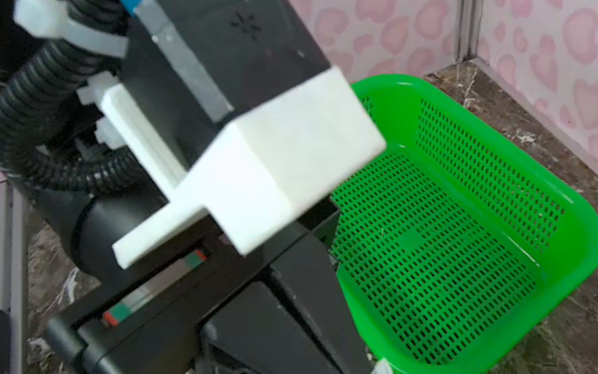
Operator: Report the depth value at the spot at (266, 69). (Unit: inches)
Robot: 3.6 in
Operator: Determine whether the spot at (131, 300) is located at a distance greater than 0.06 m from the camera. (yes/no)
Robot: yes
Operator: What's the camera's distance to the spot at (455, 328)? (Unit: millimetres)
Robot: 459 mm
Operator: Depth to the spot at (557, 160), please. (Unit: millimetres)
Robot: 596 mm
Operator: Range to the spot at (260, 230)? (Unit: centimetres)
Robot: 9.6 cm
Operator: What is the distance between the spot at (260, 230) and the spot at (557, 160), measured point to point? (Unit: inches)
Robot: 24.8 in
